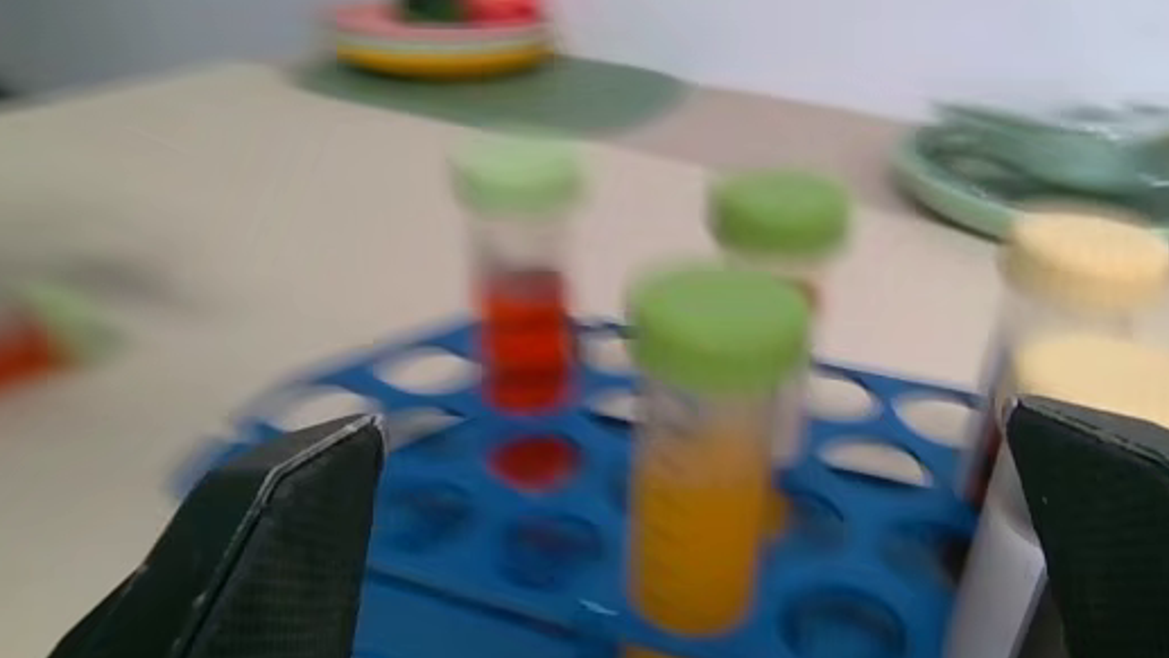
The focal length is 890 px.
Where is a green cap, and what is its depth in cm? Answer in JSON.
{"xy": [713, 329], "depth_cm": 15.0}
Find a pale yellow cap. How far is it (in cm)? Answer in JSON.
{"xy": [1127, 378], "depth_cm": 13.4}
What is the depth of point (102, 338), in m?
0.36
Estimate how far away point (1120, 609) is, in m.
0.08
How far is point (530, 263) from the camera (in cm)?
23.4
